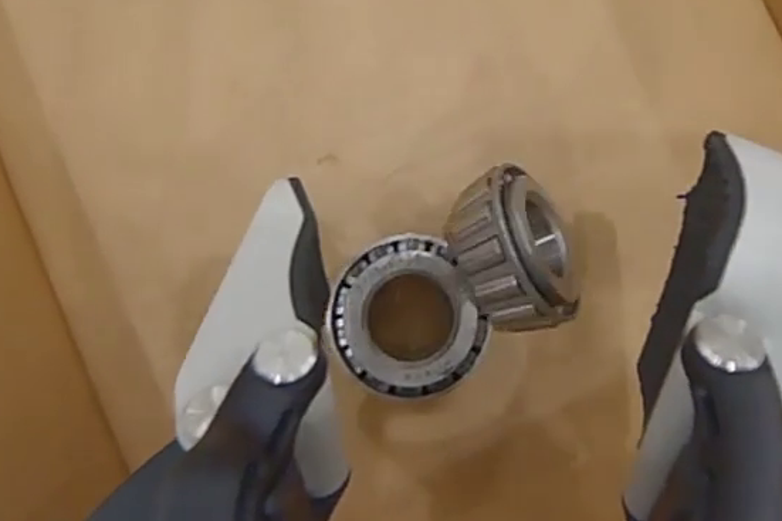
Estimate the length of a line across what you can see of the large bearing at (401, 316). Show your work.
True size ≈ 3.6 cm
Edge pixels: (366, 251), (442, 391)
Size in the image = √((442 − 366)² + (391 − 251)²) = 159 px
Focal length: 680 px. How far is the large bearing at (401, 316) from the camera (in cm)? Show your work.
Distance = focal length × true size ÷ size in the image = 680 × 3.6 ÷ 159 = 15.4 cm
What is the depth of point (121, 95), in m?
0.17
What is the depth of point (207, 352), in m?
0.09
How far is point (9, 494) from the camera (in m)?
0.12
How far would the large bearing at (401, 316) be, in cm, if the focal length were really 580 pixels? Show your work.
Distance = focal length × true size ÷ size in the image = 580 × 3.6 ÷ 159 = 13.1 cm
